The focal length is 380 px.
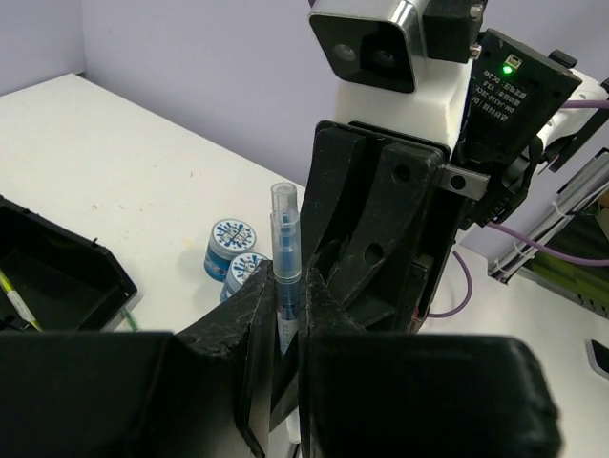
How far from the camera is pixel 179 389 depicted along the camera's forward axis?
4.7cm

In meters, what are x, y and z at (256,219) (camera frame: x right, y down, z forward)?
(-0.085, -0.017, 0.665)

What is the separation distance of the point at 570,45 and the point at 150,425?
2.358 feet

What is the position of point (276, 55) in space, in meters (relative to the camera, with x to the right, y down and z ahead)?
(-0.051, -0.315, 0.684)

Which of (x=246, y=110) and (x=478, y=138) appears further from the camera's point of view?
(x=246, y=110)

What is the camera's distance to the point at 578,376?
2.143ft

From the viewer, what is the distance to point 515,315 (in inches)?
28.08

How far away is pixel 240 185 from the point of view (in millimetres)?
716

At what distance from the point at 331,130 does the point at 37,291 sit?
1.483 feet

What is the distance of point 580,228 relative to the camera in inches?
124.17

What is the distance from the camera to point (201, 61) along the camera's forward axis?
2.401 feet

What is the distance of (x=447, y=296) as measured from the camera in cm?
68.4

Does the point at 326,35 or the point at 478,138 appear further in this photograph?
the point at 478,138

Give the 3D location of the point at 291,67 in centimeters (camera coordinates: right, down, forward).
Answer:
(-2.4, -29.6, 68.8)

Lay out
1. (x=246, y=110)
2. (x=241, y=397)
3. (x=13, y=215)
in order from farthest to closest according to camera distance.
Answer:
(x=246, y=110) > (x=13, y=215) > (x=241, y=397)

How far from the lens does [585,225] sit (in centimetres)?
323.9

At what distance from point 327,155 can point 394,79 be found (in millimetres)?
40

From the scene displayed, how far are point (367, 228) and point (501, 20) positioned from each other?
0.579m

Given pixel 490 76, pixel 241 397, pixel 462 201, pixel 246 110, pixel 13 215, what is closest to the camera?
pixel 241 397

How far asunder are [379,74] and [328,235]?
2.69 inches

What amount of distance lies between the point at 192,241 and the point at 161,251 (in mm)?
51

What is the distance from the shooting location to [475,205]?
268 mm

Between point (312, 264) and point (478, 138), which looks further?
point (478, 138)
